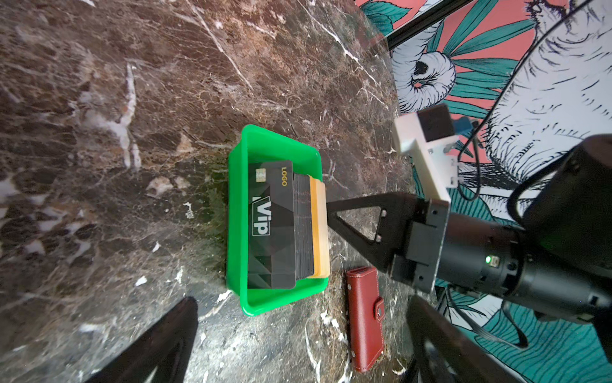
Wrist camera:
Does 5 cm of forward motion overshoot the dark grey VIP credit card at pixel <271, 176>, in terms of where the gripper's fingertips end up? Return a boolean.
false

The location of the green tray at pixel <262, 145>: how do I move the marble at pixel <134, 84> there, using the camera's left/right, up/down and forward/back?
8.6 cm right, then 3.6 cm down, then 2.9 cm forward

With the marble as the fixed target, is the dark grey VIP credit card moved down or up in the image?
up

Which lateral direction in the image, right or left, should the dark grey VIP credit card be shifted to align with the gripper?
right

